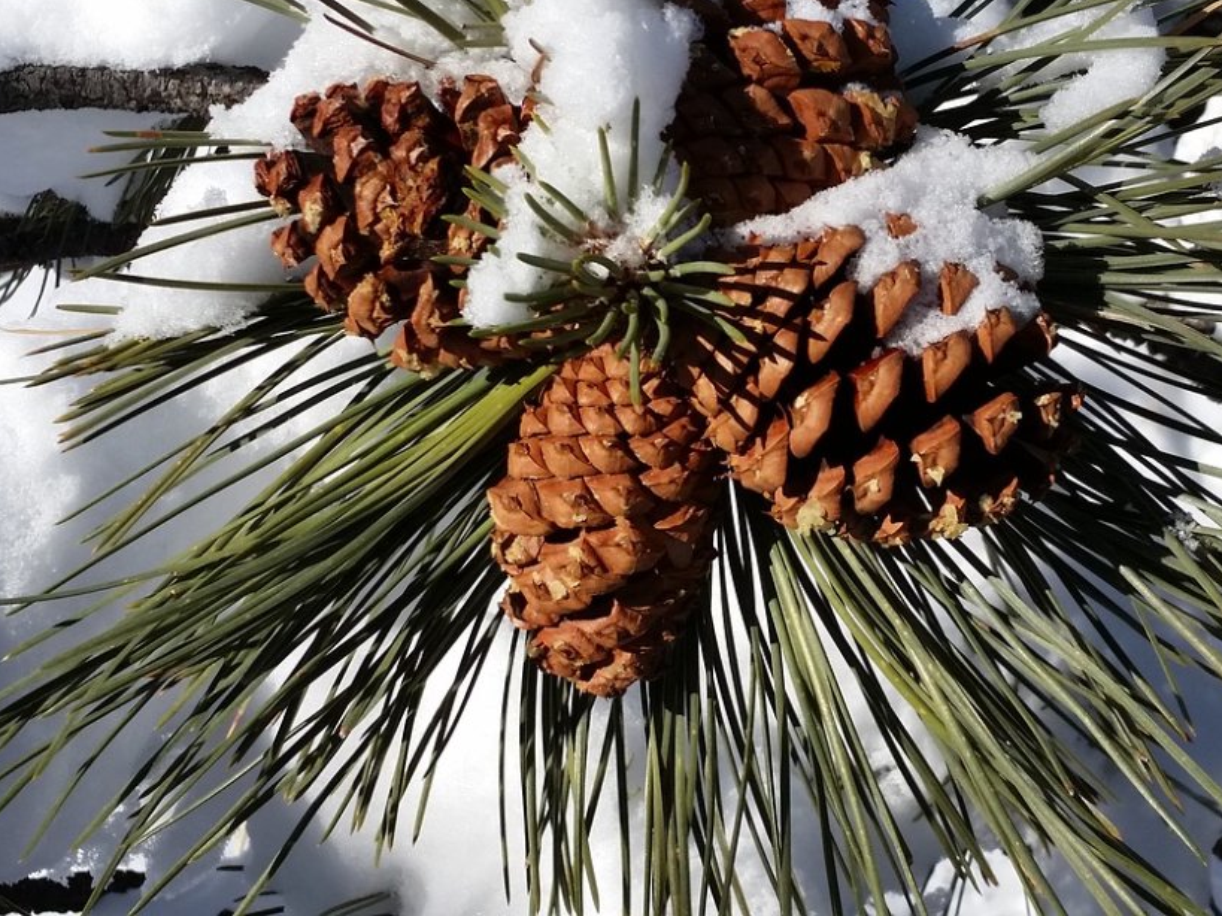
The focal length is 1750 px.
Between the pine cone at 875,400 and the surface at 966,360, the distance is 22mm.
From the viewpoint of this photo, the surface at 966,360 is 388mm away.
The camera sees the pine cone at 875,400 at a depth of 389mm.
